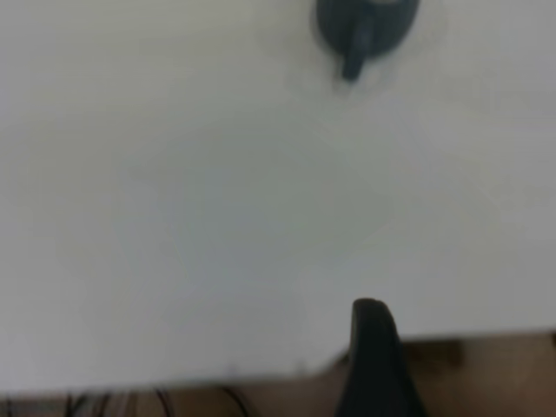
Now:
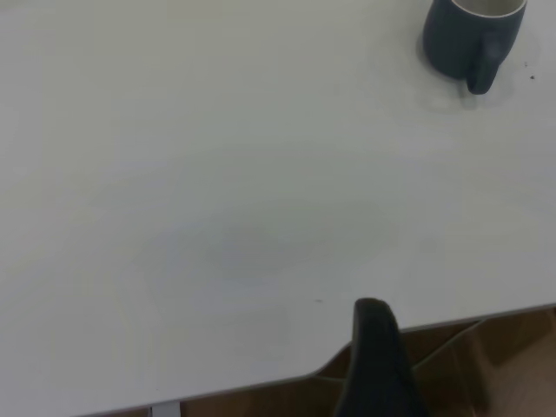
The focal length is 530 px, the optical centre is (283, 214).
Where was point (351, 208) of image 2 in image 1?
[372, 200]
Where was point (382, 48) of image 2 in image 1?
[431, 16]
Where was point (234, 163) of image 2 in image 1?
[253, 133]
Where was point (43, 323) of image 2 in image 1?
[39, 286]
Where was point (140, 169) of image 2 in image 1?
[151, 127]
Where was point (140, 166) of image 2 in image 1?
[151, 123]
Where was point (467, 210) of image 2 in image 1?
[494, 217]
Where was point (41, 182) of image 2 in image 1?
[43, 129]
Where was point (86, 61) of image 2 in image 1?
out of view
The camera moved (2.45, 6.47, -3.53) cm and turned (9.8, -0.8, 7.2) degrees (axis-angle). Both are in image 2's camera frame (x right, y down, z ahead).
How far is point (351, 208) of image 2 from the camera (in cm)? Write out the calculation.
Same point in image 1: (372, 200)
Lens distortion: small
With the camera's turn undone = (372, 200) rotated by (-9.8, 0.8, -7.2) degrees = (384, 279)
Disparity in y = 279 - 208 = 71 px
Pixels from centre = 279 - 214 = 65 px
Depth = (focal length * move down - pixels from centre * move ahead) / disparity = (530 * 6.47 - 65 * (-3.53)) / 71 = (3429.1 - (-229.45)) / 71 = 3658.55 / 71 = 51.5 cm
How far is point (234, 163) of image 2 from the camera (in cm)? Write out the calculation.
Same point in image 1: (253, 133)
Lens distortion: small
With the camera's turn undone = (253, 133) rotated by (-9.8, 0.8, -7.2) degrees = (257, 228)
Disparity in y = 228 - 163 = 65 px
Pixels from centre = 228 - 214 = 14 px
Depth = (focal length * move down - pixels from centre * move ahead) / disparity = (530 * 6.47 - 14 * (-3.53)) / 65 = (3429.1 - (-49.42)) / 65 = 3478.52 / 65 = 53.5 cm
